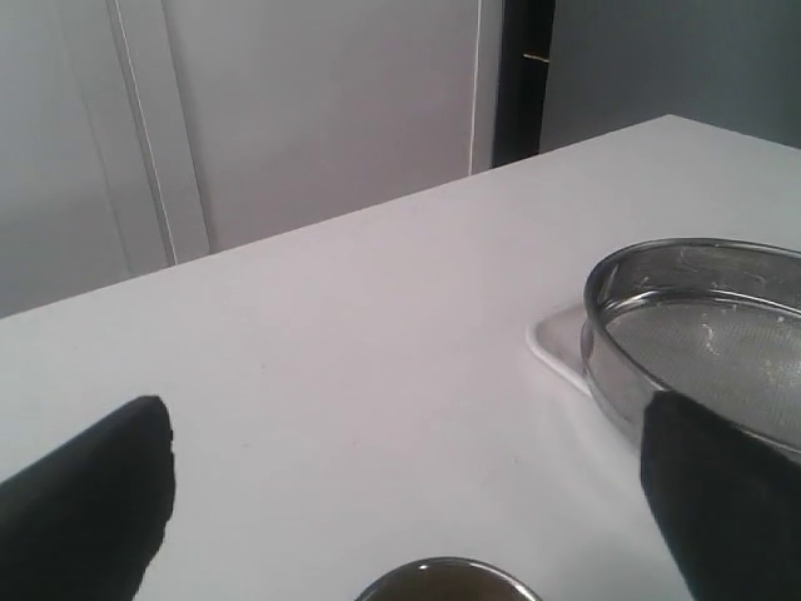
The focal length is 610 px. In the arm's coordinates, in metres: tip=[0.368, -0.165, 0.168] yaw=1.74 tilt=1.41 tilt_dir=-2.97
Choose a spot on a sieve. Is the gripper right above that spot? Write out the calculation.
Sieve: pixel (693, 318)
Going straight down, the gripper lands: below the image
Gap right in the image ≈ 0.195 m
Gap up in the image ≈ 0.258 m
Image right, in the arm's axes = (cos(yaw), sin(yaw)) = (cos(1.74), sin(1.74)) = (-0.168, 0.986)
Image up, in the arm's axes = (-sin(yaw), cos(yaw)) = (-0.986, -0.168)
Move = gap right × image right + gap up × image up = 0.195 × (-0.168, 0.986) + 0.258 × (-0.986, -0.168) = (-0.287, 0.149) m
Goal = tip + move = (0.368, -0.165) + (-0.287, 0.149) = (0.081, -0.016) m
Distance to move = √((-0.287)² + 0.149²) = 0.323 m
Lined up (within 0.02 m)? 0.323 ≥ 0.02, so no
